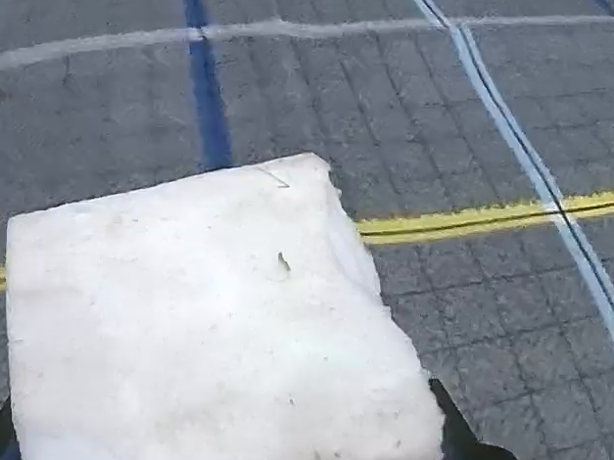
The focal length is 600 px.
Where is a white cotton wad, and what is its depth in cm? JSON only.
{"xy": [218, 383], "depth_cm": 9.8}
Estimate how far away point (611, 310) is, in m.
0.14
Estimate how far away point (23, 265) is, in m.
0.11
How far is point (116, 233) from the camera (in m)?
0.12
